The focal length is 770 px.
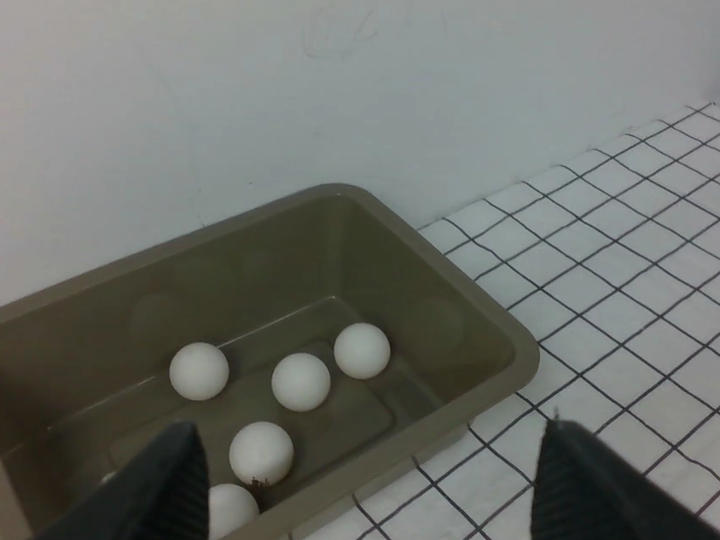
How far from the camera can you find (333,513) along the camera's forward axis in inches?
18.17

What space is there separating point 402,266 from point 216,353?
142 millimetres

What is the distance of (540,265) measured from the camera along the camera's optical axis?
645mm

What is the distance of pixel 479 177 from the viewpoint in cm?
68.8

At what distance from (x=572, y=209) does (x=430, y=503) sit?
0.333 metres

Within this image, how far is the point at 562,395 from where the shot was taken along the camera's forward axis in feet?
1.782

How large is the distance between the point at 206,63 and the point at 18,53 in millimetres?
107

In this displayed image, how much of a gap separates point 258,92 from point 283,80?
0.019 m

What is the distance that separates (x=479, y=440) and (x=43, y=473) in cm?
27.6

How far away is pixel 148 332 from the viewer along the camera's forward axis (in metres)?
0.529

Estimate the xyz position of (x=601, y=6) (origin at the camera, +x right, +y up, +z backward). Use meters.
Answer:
(0.200, 0.219, -0.646)

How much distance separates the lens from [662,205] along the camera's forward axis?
70.5 centimetres

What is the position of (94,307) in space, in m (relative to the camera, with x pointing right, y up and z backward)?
(-0.171, -0.024, -0.494)

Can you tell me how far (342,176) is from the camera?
586mm

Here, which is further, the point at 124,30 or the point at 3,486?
the point at 124,30

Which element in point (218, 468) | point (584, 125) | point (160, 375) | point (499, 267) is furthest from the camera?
point (584, 125)

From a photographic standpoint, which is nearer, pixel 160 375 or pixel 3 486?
pixel 3 486

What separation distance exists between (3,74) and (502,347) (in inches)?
12.42

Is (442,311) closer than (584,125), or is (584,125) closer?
(442,311)

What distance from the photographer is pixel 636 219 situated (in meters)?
0.690

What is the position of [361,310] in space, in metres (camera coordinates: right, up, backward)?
(0.001, -0.032, -0.591)

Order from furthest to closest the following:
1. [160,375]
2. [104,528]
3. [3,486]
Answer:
[160,375] → [3,486] → [104,528]

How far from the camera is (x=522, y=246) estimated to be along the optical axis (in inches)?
26.10
